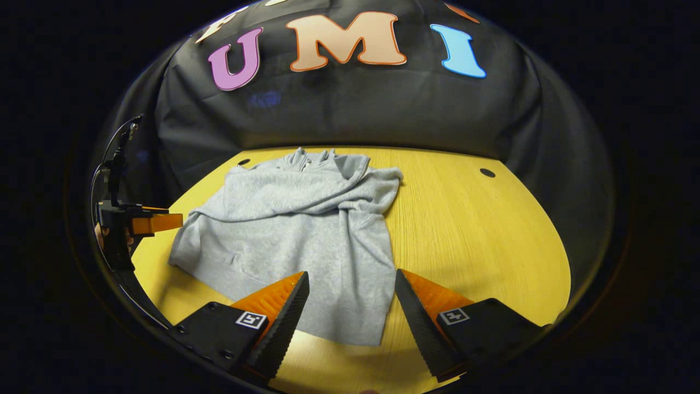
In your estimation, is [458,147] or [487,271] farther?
[458,147]

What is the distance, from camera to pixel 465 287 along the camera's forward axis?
0.564 ft

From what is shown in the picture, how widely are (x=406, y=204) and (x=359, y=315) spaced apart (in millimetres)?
235

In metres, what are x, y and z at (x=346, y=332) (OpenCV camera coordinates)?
(-0.004, 0.170, 0.145)

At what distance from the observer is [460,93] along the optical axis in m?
0.368

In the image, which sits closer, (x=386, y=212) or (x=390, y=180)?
(x=386, y=212)

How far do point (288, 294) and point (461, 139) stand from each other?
649 millimetres

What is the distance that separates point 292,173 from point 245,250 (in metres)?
0.200

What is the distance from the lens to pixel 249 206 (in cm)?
30.6

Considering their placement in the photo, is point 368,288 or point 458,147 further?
point 458,147

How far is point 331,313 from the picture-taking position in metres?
0.166

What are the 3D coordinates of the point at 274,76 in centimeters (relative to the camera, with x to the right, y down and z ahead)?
(-26.5, -48.9, 41.1)

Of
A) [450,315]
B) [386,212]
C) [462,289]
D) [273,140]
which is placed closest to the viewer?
[450,315]

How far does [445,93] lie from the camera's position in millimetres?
386

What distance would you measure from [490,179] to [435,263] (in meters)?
0.363

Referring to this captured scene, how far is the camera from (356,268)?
215 mm

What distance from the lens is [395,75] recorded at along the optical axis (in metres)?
0.385

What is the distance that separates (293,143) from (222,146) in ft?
1.116

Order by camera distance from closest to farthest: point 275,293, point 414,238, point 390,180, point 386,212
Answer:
point 275,293 → point 414,238 → point 386,212 → point 390,180

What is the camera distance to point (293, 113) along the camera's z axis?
1.716 feet

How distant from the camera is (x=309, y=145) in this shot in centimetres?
62.2

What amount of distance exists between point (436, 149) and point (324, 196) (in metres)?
0.462

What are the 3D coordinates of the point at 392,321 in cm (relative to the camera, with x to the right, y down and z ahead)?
(4.9, 16.0, 15.6)
